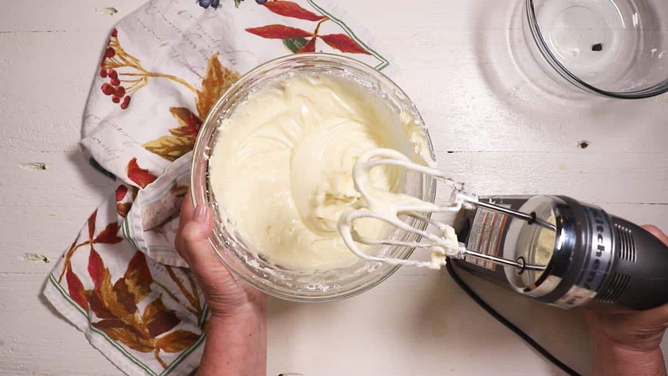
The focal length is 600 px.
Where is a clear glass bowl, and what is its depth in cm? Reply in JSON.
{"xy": [241, 250], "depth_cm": 57.6}
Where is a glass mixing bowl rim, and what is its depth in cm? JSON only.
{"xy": [204, 197], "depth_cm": 56.1}
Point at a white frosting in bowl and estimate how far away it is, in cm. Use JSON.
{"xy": [305, 166], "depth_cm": 57.7}
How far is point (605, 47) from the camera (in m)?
0.697
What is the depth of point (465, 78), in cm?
67.5
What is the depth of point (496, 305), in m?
0.664
